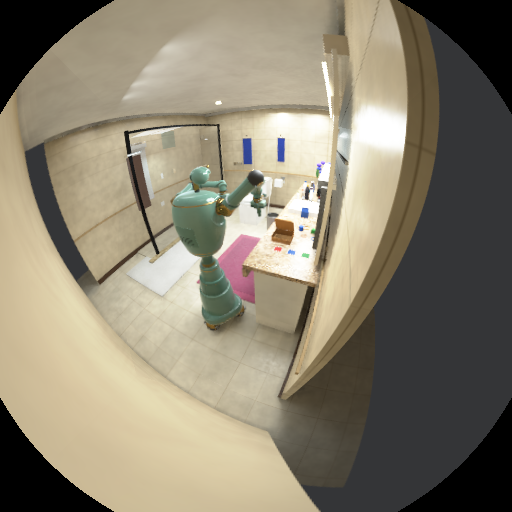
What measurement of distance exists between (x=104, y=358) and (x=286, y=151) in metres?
4.449

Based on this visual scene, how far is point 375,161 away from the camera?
0.264m

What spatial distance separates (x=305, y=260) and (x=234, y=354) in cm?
117.6

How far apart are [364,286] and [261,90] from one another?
10.516 ft

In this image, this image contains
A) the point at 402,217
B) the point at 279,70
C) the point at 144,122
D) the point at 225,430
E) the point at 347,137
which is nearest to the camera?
the point at 402,217

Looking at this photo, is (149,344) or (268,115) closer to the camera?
(149,344)

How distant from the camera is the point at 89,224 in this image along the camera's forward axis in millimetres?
1969

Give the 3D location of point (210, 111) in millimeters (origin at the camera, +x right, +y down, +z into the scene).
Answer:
(-1166, -3704, 3345)

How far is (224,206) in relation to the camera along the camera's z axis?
3.505 ft

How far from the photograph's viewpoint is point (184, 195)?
3.566 ft

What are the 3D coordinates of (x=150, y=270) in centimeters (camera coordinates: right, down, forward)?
(-178.7, 24.6, 261.2)

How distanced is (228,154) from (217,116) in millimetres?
1172

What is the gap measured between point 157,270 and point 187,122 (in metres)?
3.550

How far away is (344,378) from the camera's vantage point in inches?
51.04

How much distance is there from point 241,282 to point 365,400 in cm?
210.6

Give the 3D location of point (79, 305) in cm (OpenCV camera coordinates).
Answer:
(-97.8, 27.4, 59.6)

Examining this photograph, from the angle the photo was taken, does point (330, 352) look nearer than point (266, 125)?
Yes

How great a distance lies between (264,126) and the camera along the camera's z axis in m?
3.405

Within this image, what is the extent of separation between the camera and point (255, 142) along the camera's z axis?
373.7 centimetres

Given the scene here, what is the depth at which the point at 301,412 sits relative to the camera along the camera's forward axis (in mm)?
1089

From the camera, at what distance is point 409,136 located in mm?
119

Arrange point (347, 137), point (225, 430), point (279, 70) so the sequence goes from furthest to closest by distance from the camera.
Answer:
point (279, 70), point (347, 137), point (225, 430)
